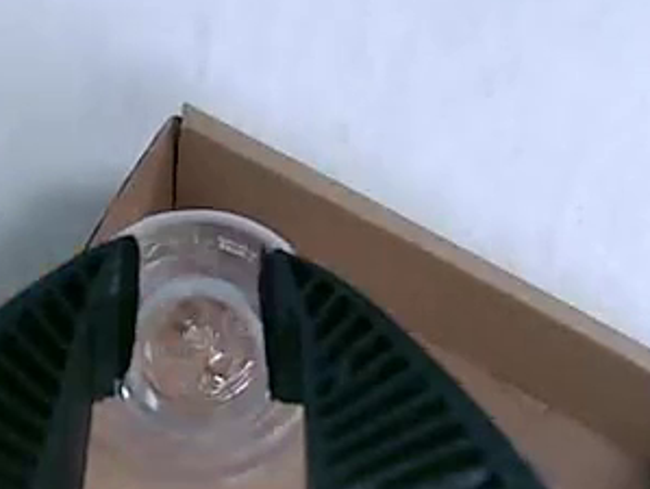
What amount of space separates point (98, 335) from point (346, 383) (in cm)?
3.3

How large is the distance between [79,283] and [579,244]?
6.31 inches

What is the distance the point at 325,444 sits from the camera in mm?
102

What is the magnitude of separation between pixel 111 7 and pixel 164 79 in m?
0.025

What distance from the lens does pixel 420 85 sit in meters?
0.261

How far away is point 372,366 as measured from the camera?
0.114 m

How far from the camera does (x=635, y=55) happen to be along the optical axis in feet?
0.896

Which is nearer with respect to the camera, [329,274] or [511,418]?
[329,274]

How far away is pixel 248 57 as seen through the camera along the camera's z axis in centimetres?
25.7

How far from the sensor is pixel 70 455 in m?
0.106

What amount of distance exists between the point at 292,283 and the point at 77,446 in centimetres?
3.9

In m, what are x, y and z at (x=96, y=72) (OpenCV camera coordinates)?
(-0.059, -0.045, 0.249)

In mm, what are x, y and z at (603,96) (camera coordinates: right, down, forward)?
(74, -40, 268)

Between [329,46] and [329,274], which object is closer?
[329,274]

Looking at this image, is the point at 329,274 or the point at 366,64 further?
the point at 366,64

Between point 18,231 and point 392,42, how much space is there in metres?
0.110

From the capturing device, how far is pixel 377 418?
0.106 meters

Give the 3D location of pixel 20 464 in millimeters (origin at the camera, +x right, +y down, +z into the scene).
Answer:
(-30, 22, 97)

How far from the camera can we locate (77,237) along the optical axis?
0.773 ft

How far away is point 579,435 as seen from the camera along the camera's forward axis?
246 millimetres
